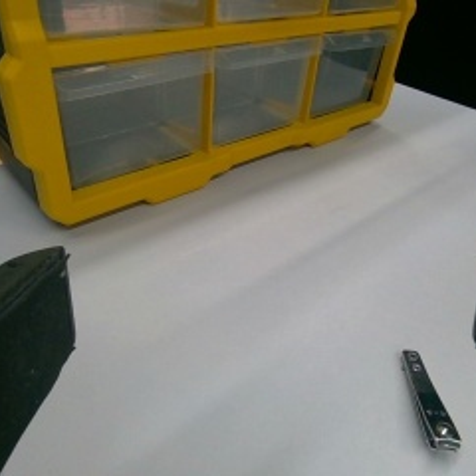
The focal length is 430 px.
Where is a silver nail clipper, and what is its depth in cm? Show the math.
Position in the image: (433, 417)
Endpoints: (402, 358), (447, 448)
Span in pixels = sqrt((447 - 402)^2 + (448 - 358)^2) = 101 px
Real span ≈ 5.0 cm
Depth = focal length * real span / span in pixels = 430 * 5.0 / 101 = 21.3 cm
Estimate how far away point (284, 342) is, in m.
0.239
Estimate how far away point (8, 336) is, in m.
0.069
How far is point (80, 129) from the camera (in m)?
0.274
